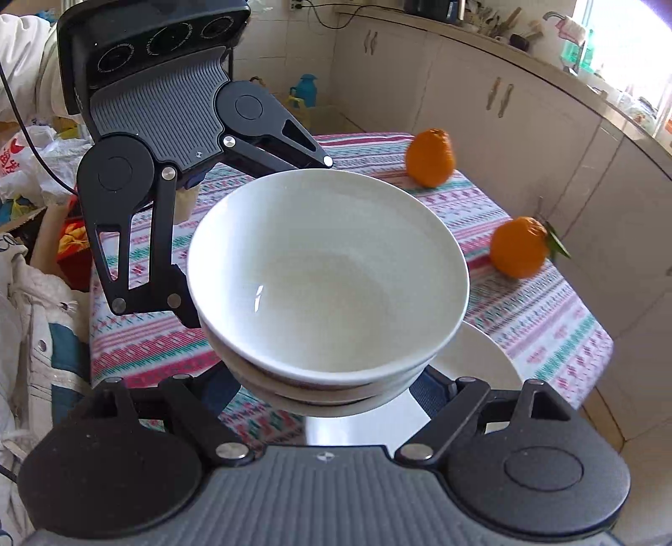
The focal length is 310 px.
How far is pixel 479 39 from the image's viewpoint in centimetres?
74.4

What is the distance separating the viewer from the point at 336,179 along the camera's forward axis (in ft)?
0.461

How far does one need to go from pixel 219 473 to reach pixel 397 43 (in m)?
1.641

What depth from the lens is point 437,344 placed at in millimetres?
92

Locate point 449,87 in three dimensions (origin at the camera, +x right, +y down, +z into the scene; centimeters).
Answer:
(50.1, -81.1, 100.2)

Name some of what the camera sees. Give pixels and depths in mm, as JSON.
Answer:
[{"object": "plates", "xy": [475, 357], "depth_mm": 241}]

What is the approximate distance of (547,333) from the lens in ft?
1.019

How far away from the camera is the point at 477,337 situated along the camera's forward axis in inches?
9.48

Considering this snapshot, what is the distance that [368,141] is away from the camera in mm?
528

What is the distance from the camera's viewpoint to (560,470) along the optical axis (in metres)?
0.039

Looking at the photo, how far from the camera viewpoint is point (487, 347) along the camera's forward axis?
23.6 cm

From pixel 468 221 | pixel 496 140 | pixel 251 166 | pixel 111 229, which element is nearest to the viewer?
pixel 111 229

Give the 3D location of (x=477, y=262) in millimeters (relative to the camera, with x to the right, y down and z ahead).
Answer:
(195, -34, 367)

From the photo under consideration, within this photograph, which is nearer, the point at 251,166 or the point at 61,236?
the point at 251,166

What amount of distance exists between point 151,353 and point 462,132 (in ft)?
4.147

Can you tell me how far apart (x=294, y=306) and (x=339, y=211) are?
1.95 inches

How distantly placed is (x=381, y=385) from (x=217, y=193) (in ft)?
1.192

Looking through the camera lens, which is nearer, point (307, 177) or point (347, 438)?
point (307, 177)
